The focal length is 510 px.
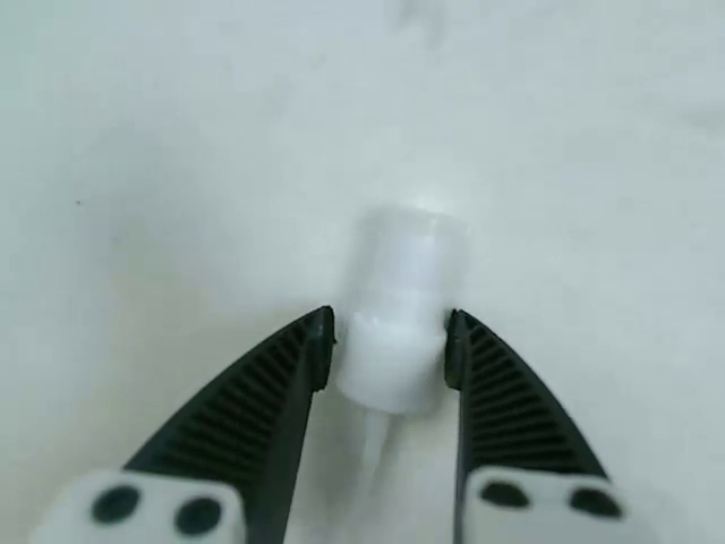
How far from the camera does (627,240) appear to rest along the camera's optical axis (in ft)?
0.467

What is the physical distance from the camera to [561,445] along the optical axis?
8.9 centimetres

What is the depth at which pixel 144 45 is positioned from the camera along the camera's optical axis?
15.9 centimetres

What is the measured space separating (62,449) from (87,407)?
0.025 metres

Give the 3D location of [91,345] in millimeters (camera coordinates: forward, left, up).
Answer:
(182, 93, -29)

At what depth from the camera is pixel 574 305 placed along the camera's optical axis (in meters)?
0.148

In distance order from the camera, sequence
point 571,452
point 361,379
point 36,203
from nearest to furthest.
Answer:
point 571,452 → point 361,379 → point 36,203

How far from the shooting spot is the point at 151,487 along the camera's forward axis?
0.249ft

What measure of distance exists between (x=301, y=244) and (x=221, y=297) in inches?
1.31

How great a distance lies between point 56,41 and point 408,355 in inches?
5.84

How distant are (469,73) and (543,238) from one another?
0.051 metres

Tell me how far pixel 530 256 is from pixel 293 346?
0.074 meters

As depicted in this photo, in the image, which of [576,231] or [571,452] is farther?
[576,231]

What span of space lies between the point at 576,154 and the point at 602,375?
0.210 ft

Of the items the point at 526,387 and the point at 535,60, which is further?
the point at 535,60

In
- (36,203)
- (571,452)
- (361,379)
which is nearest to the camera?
(571,452)

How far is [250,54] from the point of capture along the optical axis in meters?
0.153

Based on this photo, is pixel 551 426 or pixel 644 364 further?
pixel 644 364

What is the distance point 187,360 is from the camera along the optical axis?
0.576 ft

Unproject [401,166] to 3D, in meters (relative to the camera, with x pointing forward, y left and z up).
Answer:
(0.151, -0.013, 0.029)

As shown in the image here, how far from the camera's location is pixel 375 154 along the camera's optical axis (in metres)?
0.151

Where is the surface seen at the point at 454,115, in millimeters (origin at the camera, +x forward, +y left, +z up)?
(146, -28, 42)

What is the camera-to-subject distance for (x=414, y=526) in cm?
16.4
